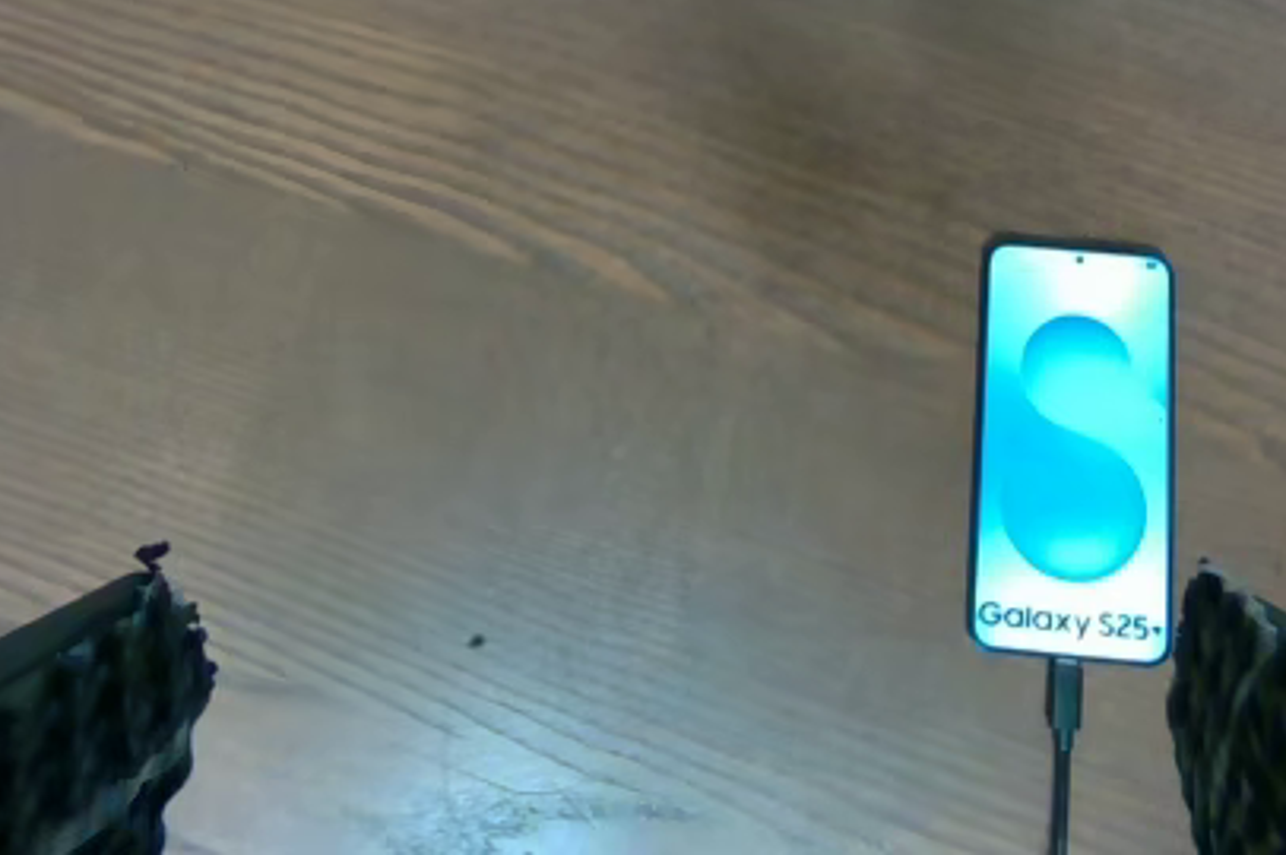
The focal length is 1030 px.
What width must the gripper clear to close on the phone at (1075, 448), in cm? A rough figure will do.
8 centimeters.
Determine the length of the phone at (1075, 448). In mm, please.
160 millimeters.
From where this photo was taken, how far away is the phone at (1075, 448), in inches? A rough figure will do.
16 inches.
